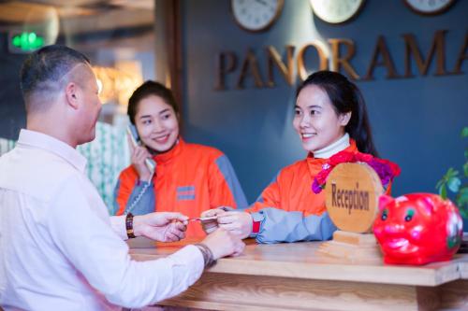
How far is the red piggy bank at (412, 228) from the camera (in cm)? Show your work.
Edges: (372, 228), (463, 228)
True size ≈ 24.6 cm
Size in the image = 463 - 372 = 91 px
Focal length ≈ 760 px
Distance = focal length · true size / size in the image = 760 · 24.6 / 91 = 205.5 cm
